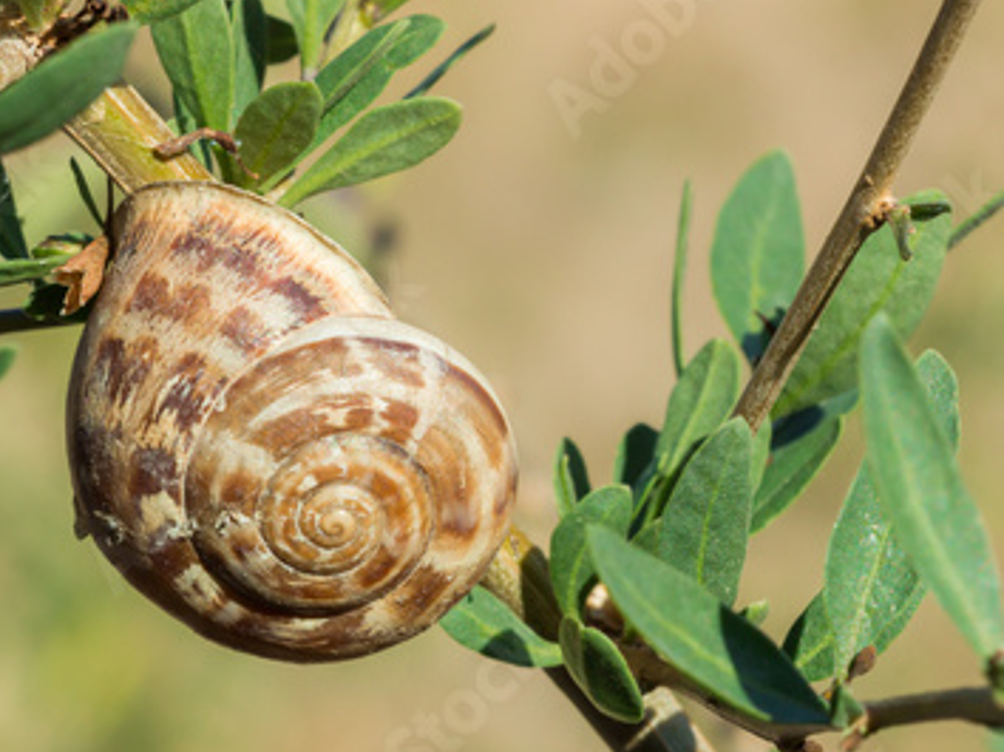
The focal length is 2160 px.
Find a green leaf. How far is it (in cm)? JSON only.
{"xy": [877, 549], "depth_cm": 13.6}
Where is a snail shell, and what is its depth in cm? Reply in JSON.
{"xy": [279, 432], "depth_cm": 14.3}
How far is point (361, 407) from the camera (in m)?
0.144
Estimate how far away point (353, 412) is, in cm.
14.4
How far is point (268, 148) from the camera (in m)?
0.138
